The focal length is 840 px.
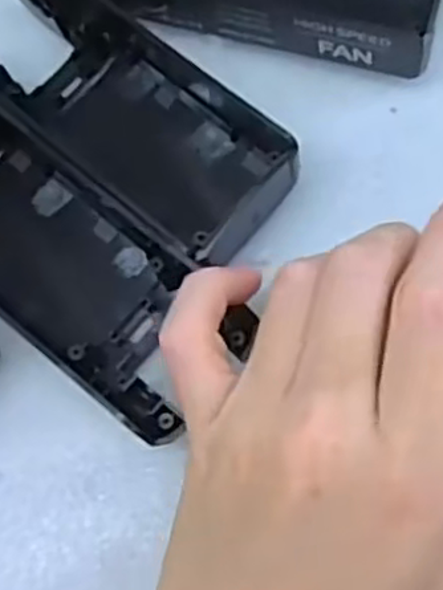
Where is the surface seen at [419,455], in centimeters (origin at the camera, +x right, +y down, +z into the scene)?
(4.2, 3.4, 17.4)

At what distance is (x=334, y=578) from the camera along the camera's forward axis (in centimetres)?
17.7

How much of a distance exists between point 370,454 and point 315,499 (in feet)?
0.050

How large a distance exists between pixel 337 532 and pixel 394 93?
14.1cm

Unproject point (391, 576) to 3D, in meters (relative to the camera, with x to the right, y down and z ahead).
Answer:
(0.036, 0.060, 0.176)

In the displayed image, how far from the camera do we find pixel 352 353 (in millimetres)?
181

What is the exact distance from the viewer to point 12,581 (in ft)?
0.768

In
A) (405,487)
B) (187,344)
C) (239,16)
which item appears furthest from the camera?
(239,16)

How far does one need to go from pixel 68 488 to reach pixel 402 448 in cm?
10.4

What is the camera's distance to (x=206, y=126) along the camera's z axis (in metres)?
0.257

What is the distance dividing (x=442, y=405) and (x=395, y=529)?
0.092ft

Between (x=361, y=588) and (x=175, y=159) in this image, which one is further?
(x=175, y=159)

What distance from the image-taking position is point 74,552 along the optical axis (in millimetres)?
233

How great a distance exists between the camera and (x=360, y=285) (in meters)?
0.184

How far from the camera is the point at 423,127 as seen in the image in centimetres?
25.2

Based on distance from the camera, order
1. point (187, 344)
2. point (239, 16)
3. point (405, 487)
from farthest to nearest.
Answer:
point (239, 16), point (187, 344), point (405, 487)

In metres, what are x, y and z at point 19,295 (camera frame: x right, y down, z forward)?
(-0.058, 0.000, 0.255)

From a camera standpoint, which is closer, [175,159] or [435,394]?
[435,394]

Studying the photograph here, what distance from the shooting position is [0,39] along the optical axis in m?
0.277

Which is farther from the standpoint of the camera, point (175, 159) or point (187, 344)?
point (175, 159)

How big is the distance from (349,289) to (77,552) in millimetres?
109

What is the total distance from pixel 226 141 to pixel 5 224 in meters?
0.071

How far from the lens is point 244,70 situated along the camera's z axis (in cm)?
26.5
